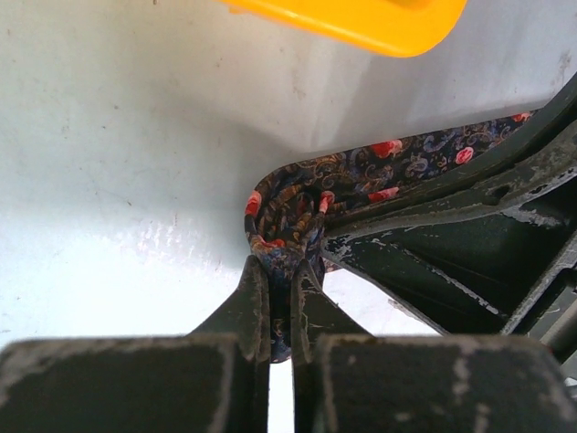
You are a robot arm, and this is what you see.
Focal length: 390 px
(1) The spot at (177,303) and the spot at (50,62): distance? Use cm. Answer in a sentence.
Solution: In the real scene, the spot at (177,303) and the spot at (50,62) are separated by 10.7 centimetres, point to point.
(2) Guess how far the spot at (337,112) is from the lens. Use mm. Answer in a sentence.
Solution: The range from the camera to the spot at (337,112) is 175 millimetres.
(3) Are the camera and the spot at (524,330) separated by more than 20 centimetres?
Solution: No
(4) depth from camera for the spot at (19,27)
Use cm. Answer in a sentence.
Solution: The camera sees the spot at (19,27) at a depth of 11.8 centimetres.
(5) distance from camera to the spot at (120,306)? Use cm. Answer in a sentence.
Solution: In this image, the depth of the spot at (120,306) is roughly 16.8 centimetres.
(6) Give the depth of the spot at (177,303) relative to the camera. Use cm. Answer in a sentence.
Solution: From the lens, the spot at (177,303) is about 17.9 centimetres away.
